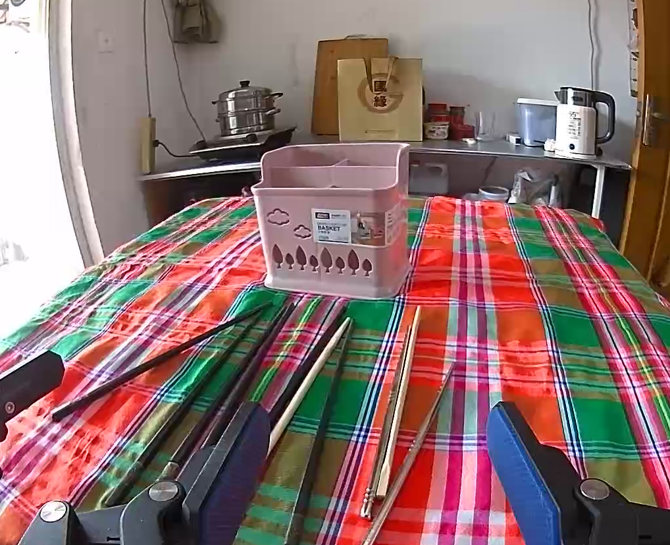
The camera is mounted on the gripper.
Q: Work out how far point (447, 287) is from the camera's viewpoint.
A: 15.5 inches or so.
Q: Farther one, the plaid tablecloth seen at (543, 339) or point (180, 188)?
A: Looks like point (180, 188).
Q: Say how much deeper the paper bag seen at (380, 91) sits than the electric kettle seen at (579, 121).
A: Around 12.6 inches, I think.
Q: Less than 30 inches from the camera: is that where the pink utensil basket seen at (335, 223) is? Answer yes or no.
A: yes
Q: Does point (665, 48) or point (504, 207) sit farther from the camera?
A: Point (665, 48), by depth.
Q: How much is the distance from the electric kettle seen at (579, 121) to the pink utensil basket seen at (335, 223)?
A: Somewhere around 43.8 inches.
